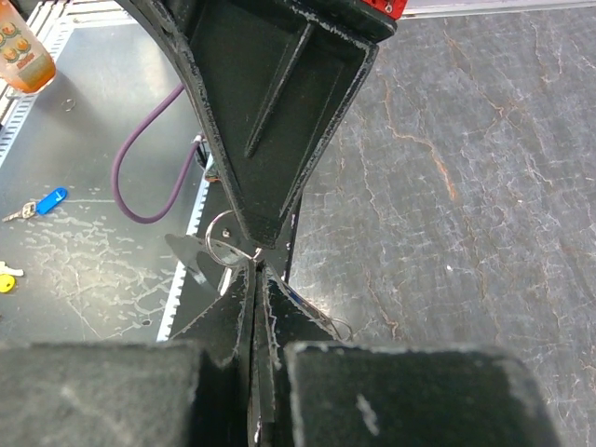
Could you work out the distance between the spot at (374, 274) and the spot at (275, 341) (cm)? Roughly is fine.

Just about 36 centimetres.

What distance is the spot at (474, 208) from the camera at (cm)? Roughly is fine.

44 centimetres.

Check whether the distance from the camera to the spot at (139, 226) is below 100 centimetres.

yes

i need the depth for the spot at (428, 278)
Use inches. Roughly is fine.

The camera is 16 inches from the spot at (428, 278).

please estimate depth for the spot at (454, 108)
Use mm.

Approximately 504 millimetres.

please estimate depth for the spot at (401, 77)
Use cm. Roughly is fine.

Somewhere near 54 centimetres.

